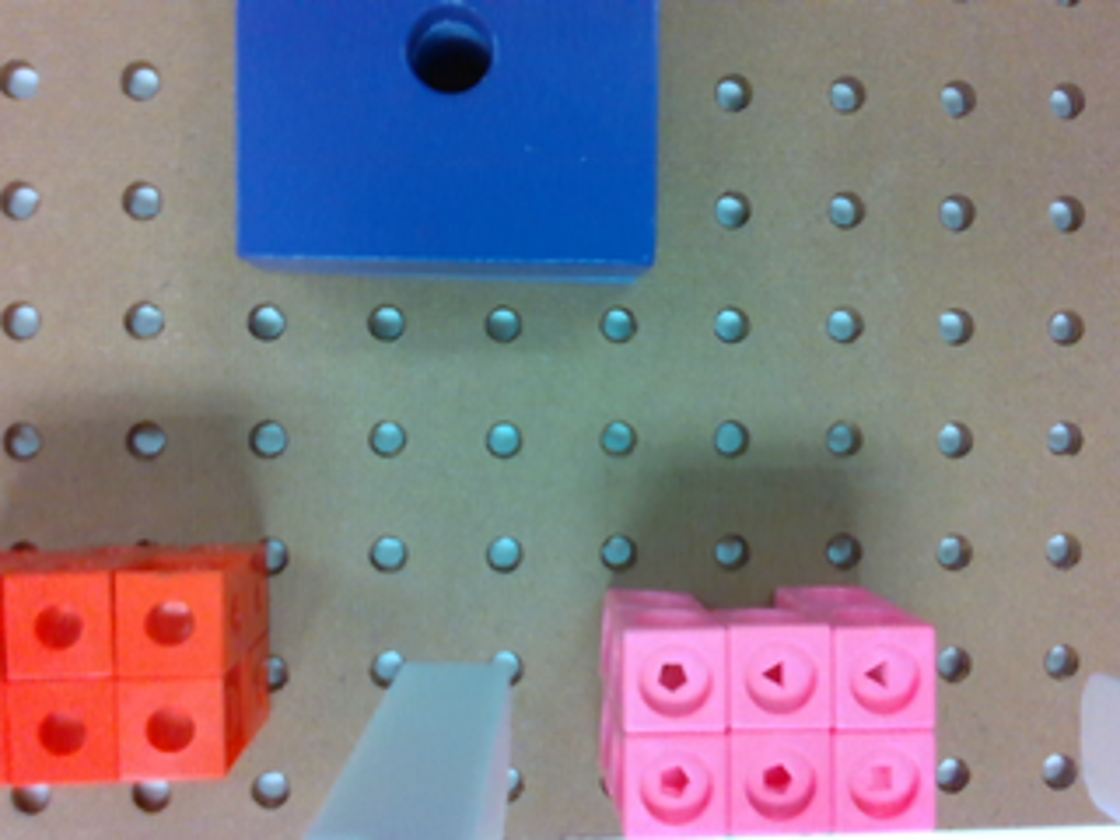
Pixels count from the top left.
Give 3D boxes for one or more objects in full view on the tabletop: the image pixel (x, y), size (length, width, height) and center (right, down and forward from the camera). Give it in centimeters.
1. red cube block: [190, 614], [2.2, 2.0, 3.9], [-7.0, 3.5, 21.4] cm
2. red cube block: [253, 670], [1.7, 0.3, 2.4], [-6.2, 5.6, 22.3] cm

